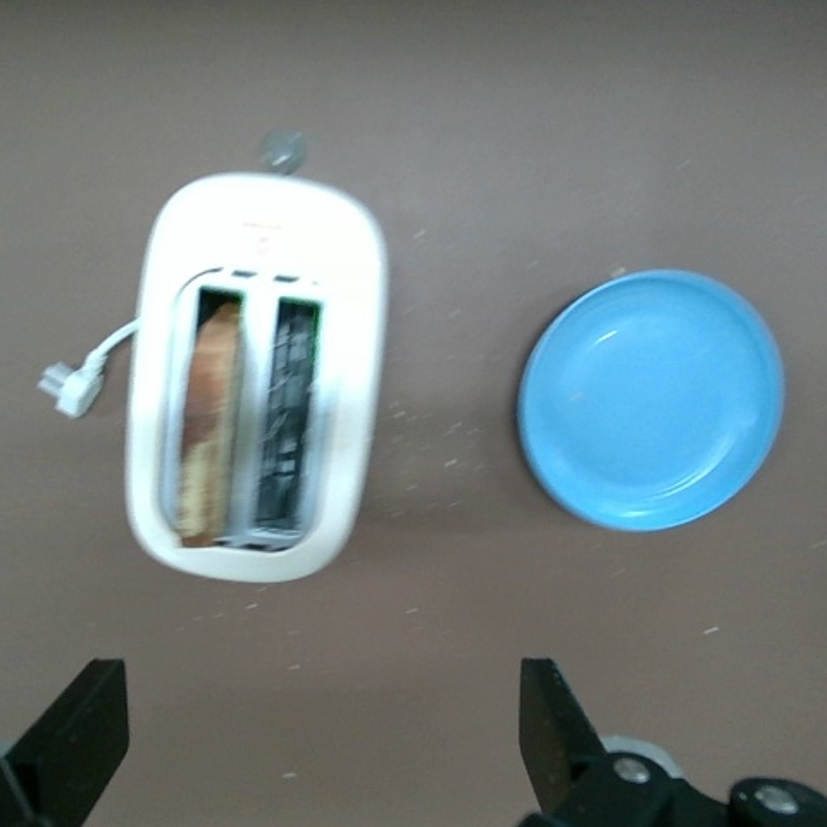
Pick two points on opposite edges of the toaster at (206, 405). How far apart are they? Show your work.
True span ≈ 21.4 cm
Edge pixels: (183, 571), (240, 175)
Span in pixels = √((240 − 183)² + (571 − 175)²) = 400 px
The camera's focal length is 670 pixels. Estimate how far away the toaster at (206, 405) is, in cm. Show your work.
Distance = focal length × true span / span in pixels = 670 × 21.4 / 400 = 35.8 cm
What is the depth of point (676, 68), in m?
0.490
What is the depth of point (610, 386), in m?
0.519
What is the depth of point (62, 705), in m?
0.127
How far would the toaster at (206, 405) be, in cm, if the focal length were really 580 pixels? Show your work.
Distance = focal length × true span / span in pixels = 580 × 21.4 / 400 = 31.0 cm
